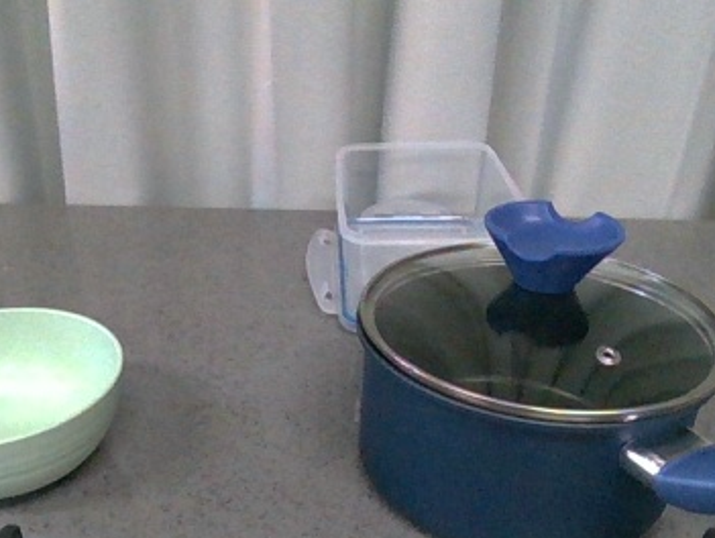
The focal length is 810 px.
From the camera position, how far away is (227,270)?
0.645 m

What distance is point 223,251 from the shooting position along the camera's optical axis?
26.73 inches

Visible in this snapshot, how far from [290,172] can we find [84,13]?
22.2cm

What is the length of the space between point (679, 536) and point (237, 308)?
327 millimetres

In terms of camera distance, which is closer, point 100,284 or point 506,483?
point 506,483

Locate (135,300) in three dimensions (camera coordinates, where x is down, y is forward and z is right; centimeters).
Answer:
(2.3, 59.2, -16.5)

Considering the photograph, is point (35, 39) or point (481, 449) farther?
point (35, 39)

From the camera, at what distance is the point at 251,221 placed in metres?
0.742

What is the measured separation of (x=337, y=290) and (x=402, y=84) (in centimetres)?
22.0

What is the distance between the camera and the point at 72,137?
0.748 m

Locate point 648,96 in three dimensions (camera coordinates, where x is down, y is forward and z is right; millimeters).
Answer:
(-145, 743, 247)

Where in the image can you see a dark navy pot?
[544, 396]

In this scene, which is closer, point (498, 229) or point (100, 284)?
point (498, 229)

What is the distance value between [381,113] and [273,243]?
0.533ft

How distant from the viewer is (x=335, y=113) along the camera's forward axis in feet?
2.430

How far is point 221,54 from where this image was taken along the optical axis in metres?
0.737

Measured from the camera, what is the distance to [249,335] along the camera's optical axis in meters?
0.551

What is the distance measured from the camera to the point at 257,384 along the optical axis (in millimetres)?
493
